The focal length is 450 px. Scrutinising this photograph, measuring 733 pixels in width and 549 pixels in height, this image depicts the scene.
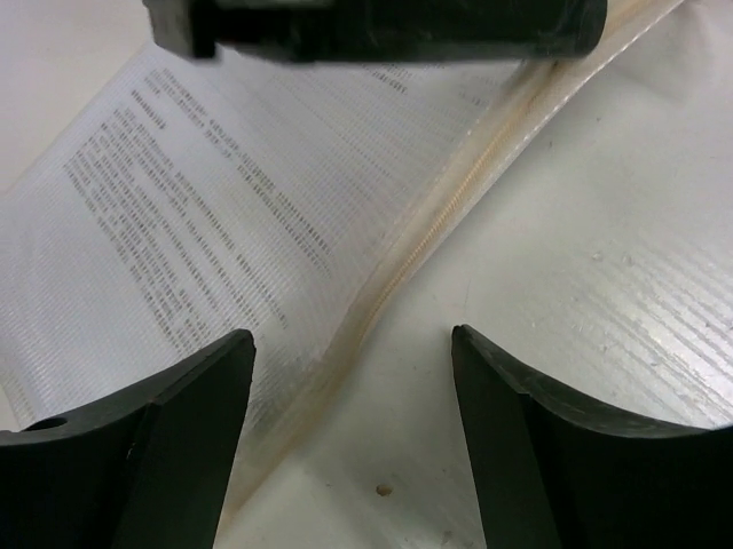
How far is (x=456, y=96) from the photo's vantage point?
7.14 inches

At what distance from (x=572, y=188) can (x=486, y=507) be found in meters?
0.109

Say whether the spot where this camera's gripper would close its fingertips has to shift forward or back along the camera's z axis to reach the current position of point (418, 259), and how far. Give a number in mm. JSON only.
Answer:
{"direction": "forward", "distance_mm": 21}

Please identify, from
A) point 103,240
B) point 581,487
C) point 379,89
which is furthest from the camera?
point 103,240

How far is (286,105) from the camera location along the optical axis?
0.687 ft

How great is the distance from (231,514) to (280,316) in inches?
3.03

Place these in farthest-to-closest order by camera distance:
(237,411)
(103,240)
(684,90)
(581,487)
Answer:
(103,240) → (684,90) → (237,411) → (581,487)

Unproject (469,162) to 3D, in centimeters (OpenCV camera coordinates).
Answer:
(3.8, -4.3, 17.1)

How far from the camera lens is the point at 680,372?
13.5cm

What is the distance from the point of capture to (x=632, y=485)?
0.051 metres

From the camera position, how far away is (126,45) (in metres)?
0.262

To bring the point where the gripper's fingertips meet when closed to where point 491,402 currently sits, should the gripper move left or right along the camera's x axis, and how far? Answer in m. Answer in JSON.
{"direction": "right", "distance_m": 0.033}

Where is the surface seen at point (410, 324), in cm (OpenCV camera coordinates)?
(1.5, 1.7, 16.5)

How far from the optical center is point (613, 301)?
145 mm

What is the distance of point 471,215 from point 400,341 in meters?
0.053

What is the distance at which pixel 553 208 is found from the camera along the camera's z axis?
0.520ft

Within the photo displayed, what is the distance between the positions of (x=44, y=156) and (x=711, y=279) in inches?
12.91

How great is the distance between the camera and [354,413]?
0.539 feet

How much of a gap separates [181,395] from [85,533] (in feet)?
0.100

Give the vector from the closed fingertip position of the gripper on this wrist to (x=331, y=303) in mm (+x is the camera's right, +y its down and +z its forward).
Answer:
(-9, -9, 28)

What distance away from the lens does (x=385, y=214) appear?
17.9 centimetres

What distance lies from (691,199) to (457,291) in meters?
0.081

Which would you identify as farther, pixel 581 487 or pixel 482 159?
pixel 482 159

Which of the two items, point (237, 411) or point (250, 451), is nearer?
point (237, 411)

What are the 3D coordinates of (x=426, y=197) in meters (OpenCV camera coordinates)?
(0.022, -0.031, 0.174)

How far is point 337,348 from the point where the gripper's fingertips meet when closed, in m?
0.025

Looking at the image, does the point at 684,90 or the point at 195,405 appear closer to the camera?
the point at 195,405
